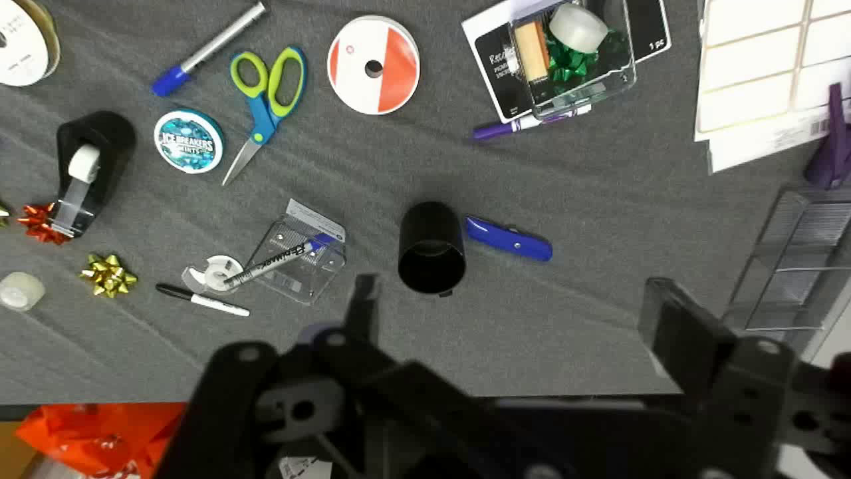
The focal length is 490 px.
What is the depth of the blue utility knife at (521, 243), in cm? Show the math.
Real size: about 13.3 cm
Endpoints: (465, 226), (552, 253)
Apparent size = sqrt((552 - 465)^2 + (253 - 226)^2) = 91 px
Distance from the camera = focal length * real size / apparent size = 490 * 13.3 / 91 = 71.6 cm
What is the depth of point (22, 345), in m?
0.790
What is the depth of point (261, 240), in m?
0.677
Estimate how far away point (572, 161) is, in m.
0.620
